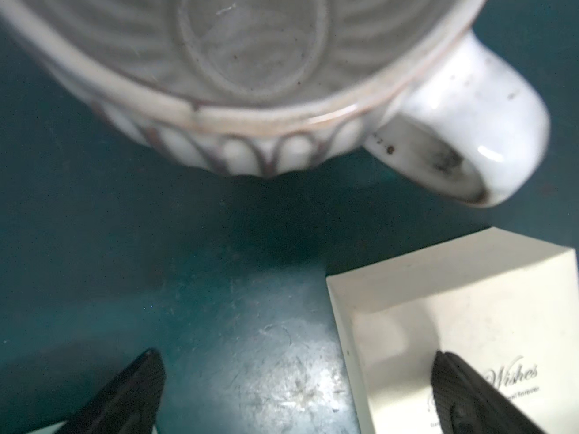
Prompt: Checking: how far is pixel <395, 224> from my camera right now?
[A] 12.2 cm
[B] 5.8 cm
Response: A

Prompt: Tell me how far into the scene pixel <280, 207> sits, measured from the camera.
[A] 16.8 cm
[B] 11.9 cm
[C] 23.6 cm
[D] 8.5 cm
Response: B

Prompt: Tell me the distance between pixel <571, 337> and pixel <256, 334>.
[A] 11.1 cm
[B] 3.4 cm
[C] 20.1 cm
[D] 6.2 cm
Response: A

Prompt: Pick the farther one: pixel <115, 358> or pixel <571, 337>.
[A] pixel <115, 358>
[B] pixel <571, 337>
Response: A

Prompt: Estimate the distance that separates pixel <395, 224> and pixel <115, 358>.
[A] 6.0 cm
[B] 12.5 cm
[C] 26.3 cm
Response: B

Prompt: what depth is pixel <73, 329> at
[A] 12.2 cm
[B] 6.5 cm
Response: A

